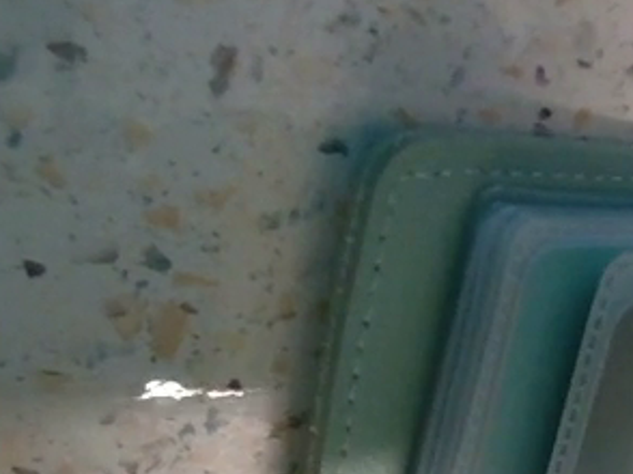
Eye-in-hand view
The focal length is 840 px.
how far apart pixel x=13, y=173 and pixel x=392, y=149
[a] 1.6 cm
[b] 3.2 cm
b
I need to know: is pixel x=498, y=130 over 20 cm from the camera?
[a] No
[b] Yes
a
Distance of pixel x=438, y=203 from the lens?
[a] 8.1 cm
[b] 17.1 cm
a
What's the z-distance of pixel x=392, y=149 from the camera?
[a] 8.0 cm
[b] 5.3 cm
a
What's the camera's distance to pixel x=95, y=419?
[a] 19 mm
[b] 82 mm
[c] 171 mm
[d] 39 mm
b
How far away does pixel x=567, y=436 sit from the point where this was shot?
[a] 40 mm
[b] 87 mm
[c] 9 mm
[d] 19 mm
b
